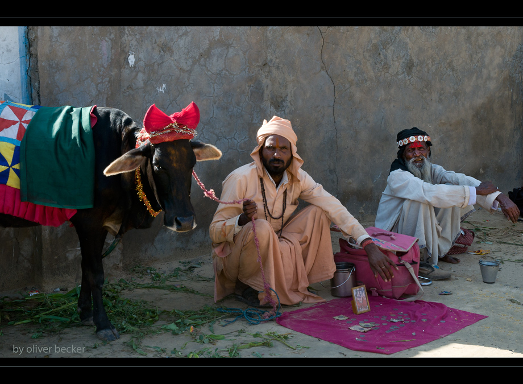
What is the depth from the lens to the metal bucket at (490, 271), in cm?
475.8
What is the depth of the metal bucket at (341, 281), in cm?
442.2
